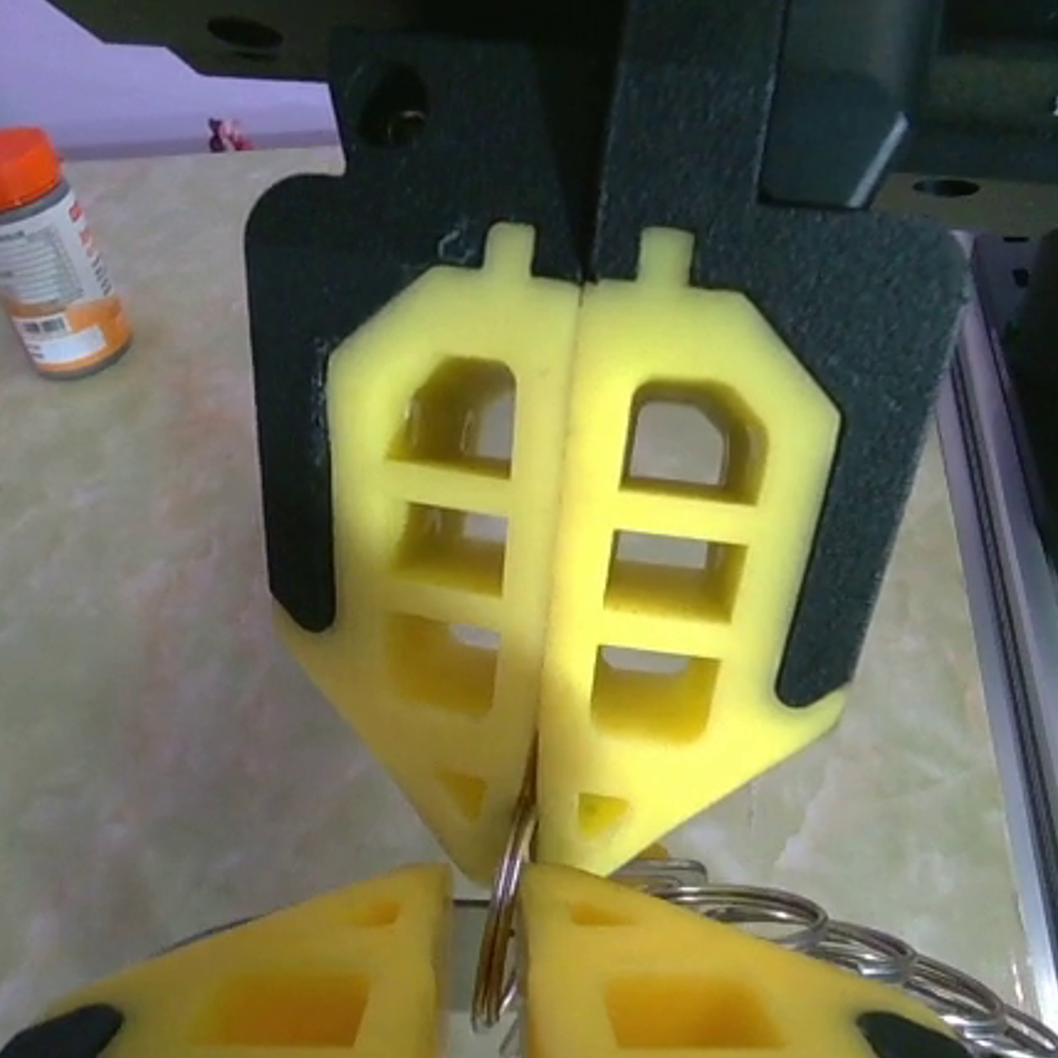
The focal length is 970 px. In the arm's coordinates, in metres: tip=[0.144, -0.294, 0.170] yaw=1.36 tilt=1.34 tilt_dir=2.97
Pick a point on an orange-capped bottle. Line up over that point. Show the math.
Orange-capped bottle: at (21, 216)
Where the gripper would land: (481, 846)
Error right in the picture ≈ -0.224 m
Error up in the picture ≈ 0.364 m
Picture right, in the arm's axes = (cos(yaw), sin(yaw)) = (cos(1.36), sin(1.36)) = (0.209, 0.978)
Picture up, in the arm's axes = (-sin(yaw), cos(yaw)) = (-0.978, 0.209)
Move = error right · picture right + error up · picture up = -0.224 · (0.209, 0.978) + 0.364 · (-0.978, 0.209) = (-0.403, -0.143) m
Goal = tip + move = (0.144, -0.294) + (-0.403, -0.143) = (-0.259, -0.437) m
Distance to move = √((-0.403)² + (-0.143)²) = 0.428 m
Lined up before the move (within 0.02 m)? 0.428 ≥ 0.02, so no
